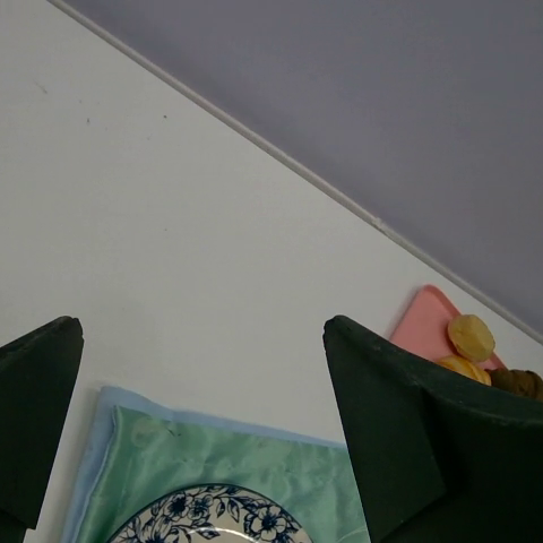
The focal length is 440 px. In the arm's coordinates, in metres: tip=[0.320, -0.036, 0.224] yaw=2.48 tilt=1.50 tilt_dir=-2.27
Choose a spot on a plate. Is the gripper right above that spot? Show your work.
Plate: at (225, 514)
Spot straight below the gripper: (56, 453)
Gap right in the image ≈ 0.128 m
Gap up in the image ≈ -0.031 m
Image right, in the arm's axes = (cos(yaw), sin(yaw)) = (cos(2.48), sin(2.48)) = (-0.789, 0.614)
Image up, in the arm's axes = (-sin(yaw), cos(yaw)) = (-0.614, -0.789)
Move = gap right × image right + gap up × image up = 0.128 × (-0.789, 0.614) + (-0.031) × (-0.614, -0.789) = (-0.082, 0.103) m
Goal = tip + move = (0.320, -0.036) + (-0.082, 0.103) = (0.238, 0.067) m
Distance to move = √((-0.082)² + 0.103²) = 0.132 m
Lined up (within 0.02 m)? 0.132 ≥ 0.02, so no
